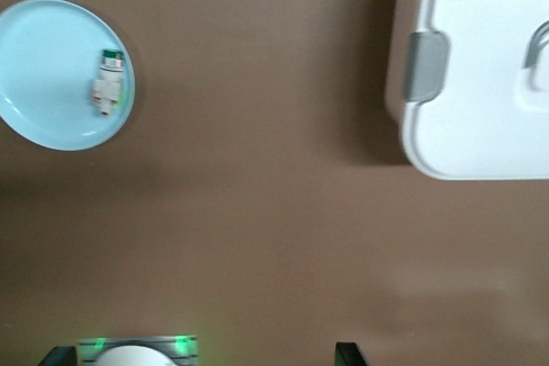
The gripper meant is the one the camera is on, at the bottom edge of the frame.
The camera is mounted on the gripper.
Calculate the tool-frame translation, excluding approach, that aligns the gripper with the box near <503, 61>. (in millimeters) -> 262 mm right and 161 mm up.
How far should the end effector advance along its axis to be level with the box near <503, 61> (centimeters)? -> ~26.0 cm.
